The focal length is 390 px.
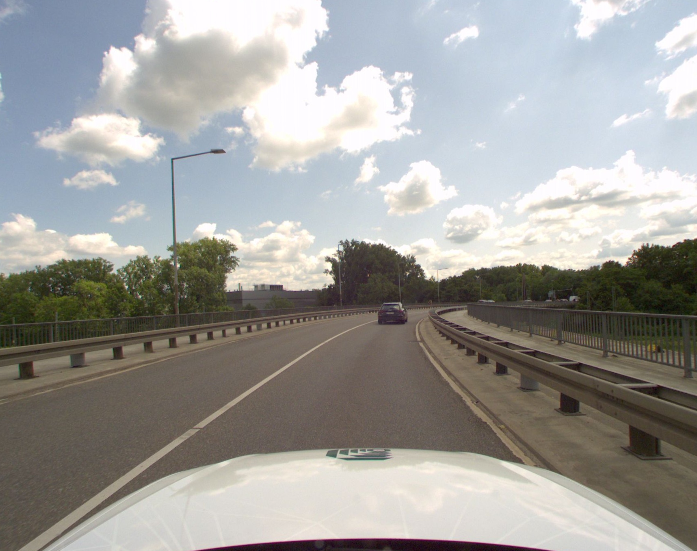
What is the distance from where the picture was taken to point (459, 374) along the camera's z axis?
775 centimetres

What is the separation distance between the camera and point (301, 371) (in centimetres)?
867

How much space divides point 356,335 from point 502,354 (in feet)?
38.0

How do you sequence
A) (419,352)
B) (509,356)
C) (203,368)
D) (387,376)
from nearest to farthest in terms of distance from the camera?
(509,356) → (387,376) → (203,368) → (419,352)

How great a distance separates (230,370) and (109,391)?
8.51 feet

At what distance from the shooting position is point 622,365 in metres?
7.49

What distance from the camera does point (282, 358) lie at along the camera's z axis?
10.6 m

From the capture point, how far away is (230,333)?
19144mm

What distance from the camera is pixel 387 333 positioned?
1867cm

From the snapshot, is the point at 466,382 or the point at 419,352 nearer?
the point at 466,382

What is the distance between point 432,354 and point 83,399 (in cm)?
803

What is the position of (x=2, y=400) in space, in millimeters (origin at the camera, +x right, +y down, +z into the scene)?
(-5461, 1954, 6186)

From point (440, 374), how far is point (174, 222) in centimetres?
1581

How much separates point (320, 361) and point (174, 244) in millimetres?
12273

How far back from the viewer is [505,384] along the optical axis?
6.41 m

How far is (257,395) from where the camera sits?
251 inches

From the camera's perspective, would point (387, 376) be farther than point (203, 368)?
No

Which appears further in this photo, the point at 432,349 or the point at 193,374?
the point at 432,349

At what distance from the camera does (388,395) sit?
20.8ft

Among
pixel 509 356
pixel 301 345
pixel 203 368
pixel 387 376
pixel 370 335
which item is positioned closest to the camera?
pixel 509 356

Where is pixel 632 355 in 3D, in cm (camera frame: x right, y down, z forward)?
(558, 156, 760)

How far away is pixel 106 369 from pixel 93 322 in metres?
5.42

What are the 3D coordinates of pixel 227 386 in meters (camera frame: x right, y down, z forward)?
(-2.19, 2.00, 7.07)
